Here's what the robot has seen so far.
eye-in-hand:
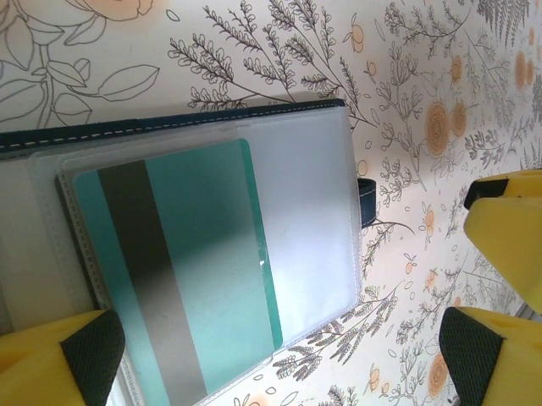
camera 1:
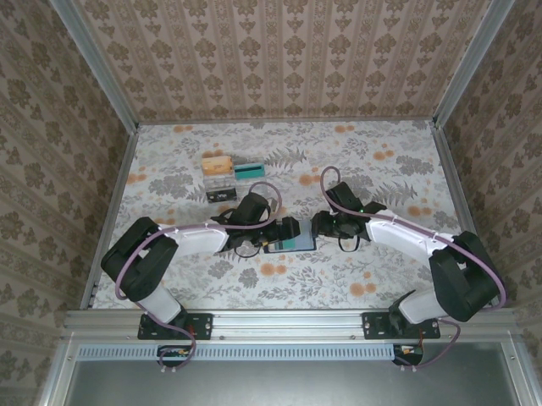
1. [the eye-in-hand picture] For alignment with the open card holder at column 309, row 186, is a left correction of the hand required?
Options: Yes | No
No
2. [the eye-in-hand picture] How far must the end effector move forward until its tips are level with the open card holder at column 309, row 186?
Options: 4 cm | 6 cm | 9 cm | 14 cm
6 cm
